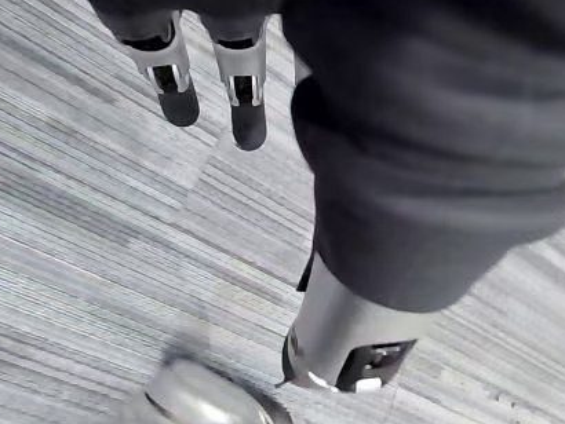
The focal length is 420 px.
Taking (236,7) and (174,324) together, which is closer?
(236,7)

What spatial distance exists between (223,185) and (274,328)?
0.214 m

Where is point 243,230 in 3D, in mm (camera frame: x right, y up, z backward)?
(-54, -25, -576)

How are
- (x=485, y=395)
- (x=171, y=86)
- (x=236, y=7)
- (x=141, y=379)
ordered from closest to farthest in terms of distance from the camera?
(x=236, y=7) → (x=171, y=86) → (x=141, y=379) → (x=485, y=395)

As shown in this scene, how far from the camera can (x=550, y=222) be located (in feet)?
0.344

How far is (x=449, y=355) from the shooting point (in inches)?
28.50

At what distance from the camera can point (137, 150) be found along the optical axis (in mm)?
527

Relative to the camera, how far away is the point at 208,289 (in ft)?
1.837

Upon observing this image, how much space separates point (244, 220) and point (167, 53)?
0.419 metres

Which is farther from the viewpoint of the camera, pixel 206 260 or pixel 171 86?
pixel 206 260

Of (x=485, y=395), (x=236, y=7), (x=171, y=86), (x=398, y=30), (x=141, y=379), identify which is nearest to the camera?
(x=398, y=30)

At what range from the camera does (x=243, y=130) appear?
261 mm

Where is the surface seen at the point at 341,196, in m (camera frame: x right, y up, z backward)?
(0.014, 0.004, -0.097)

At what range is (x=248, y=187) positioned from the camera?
578 millimetres

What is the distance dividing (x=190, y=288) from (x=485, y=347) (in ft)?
1.797

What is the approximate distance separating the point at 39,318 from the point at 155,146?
0.240 meters

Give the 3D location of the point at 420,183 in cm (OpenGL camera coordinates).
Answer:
(2.9, 0.6, -8.7)

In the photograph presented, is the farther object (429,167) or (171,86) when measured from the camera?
(171,86)

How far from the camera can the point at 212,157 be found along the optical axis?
0.560 meters

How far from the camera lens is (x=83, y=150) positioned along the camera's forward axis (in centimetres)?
50.7

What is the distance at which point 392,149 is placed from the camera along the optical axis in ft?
0.271

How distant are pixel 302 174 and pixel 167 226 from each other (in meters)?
0.203
